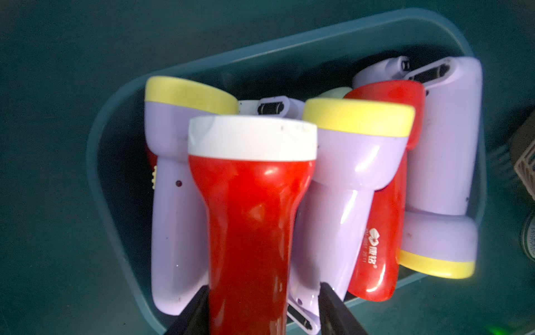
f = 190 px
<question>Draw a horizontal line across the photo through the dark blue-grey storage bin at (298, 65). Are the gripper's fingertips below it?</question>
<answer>Yes.</answer>
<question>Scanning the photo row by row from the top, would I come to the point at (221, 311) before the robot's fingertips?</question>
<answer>No.</answer>
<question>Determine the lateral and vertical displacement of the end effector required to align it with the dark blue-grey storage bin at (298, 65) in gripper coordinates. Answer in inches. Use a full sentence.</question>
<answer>The alignment correction needed for the dark blue-grey storage bin at (298, 65) in gripper coordinates is 0.9 in to the right and 3.6 in up.</answer>
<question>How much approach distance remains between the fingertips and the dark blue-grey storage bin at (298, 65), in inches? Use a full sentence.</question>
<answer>The remaining forward travel before the fingers are even with the dark blue-grey storage bin at (298, 65) is 3.1 in.</answer>
